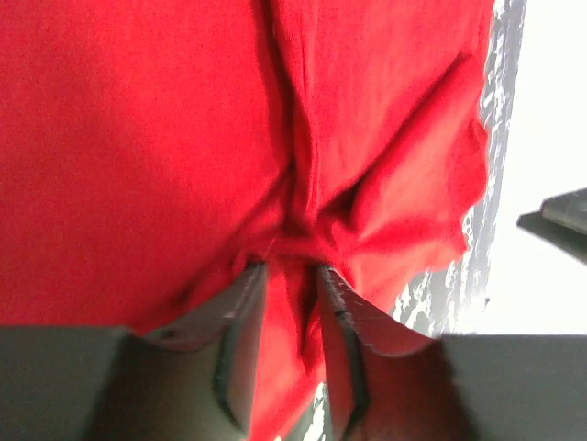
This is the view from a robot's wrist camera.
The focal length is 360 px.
Say the depth of the spot at (521,252).

21.5 inches

How far away does the spot at (555,47) sit from the point where this was shot?

15.6 inches

Check whether the distance from the camera to the spot at (412,362) exceeds 0.8 inches. (Y/N)

Y

Give an estimate of the distance between the spot at (555,47) and the spot at (404,186).

13.8 inches

From the camera, how far is the spot at (349,159)?

6.4 inches

